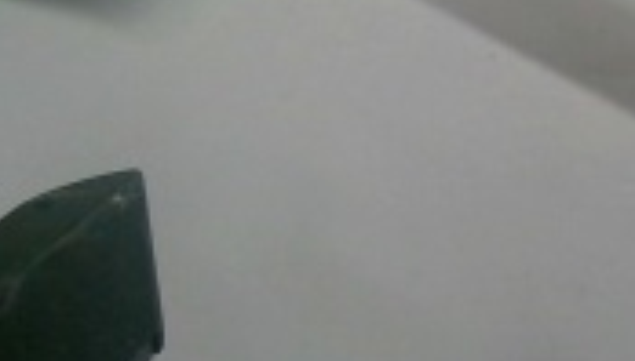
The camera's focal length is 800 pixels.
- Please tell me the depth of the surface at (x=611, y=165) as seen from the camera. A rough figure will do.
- 17 centimeters
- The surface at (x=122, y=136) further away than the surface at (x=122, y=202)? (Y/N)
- Y
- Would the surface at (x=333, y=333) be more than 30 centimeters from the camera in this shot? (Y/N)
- N
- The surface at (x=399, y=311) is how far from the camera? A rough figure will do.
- 16 centimeters
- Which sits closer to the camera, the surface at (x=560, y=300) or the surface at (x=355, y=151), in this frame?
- the surface at (x=560, y=300)
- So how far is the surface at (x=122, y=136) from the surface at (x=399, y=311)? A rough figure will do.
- 8 centimeters
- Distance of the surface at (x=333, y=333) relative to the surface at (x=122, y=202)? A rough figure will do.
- 8 centimeters
